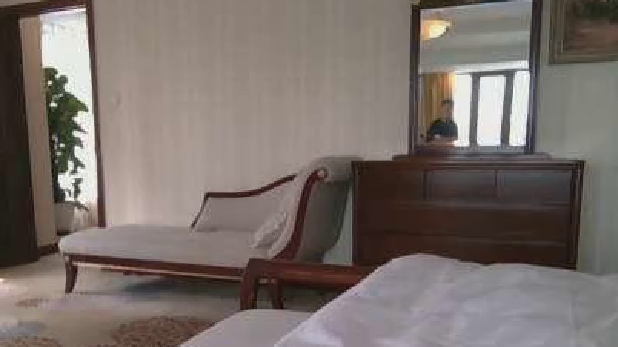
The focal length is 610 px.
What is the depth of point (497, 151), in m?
3.415
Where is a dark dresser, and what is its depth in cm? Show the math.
Position in the image: (471, 209)
Edges: (353, 208), (578, 212)
Apparent span = √((578 − 353)² + (212 − 208)²) = 225 px
Actual span ≈ 110.9 cm
Distance from the camera = focal length × actual span ÷ apparent span = 610 × 110.9 ÷ 225 = 300.7 cm
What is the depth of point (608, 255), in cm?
329.1
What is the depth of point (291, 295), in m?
3.714
